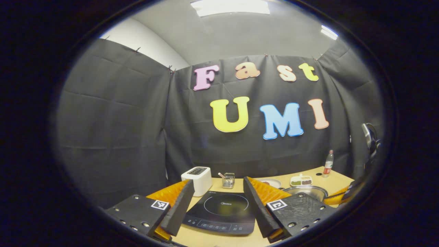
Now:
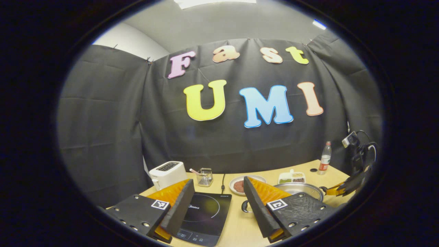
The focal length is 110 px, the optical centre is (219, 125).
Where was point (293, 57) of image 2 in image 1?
[305, 74]
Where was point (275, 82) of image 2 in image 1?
[289, 99]
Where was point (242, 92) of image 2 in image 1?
[262, 108]
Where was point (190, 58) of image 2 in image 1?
[215, 72]
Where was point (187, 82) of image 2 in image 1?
[212, 95]
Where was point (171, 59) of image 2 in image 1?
[195, 71]
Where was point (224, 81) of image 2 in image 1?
[247, 98]
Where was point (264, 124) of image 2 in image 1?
[280, 136]
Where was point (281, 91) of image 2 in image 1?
[295, 108]
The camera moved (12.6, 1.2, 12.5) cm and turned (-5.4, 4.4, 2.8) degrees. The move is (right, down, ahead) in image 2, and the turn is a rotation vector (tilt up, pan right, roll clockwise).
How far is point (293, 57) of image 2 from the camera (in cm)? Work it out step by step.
Same point in image 1: (305, 74)
Lens distortion: too large to triangulate
Depth ≈ 72.1 cm
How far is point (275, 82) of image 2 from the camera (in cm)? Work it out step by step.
Same point in image 1: (289, 99)
Lens distortion: too large to triangulate
Depth ≈ 74.5 cm
